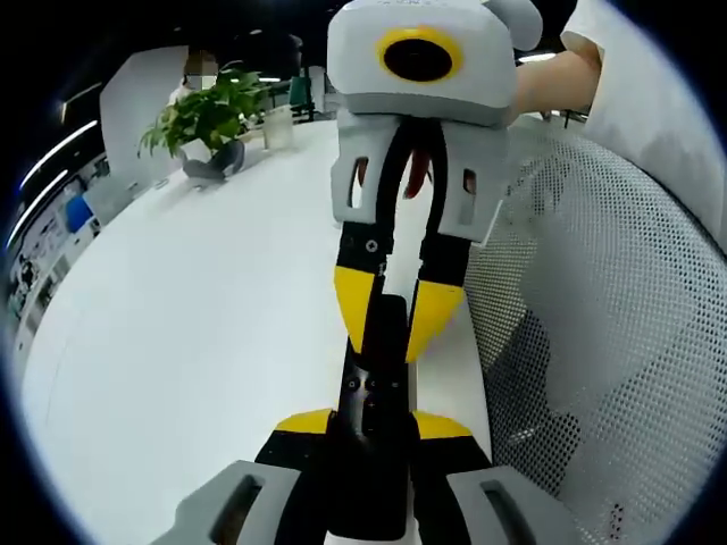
Please give distance of the spot at (235, 217) from the spot at (367, 434). In cm, please. 35.1 cm
How far from the camera would you say the spot at (354, 401) is? In cm, please. 11.9 cm
Need to know if the spot at (235, 217) is further from the camera than the spot at (394, 278). yes
Which of these is closer to the viewer: the spot at (234, 372) or the spot at (494, 207)? the spot at (494, 207)
Distance to the spot at (395, 283) exceeds distance to the spot at (367, 434) by how much? In cm, please. 11.2 cm
distance from the spot at (395, 283) to the spot at (394, 278)? In cm, please. 0.6 cm
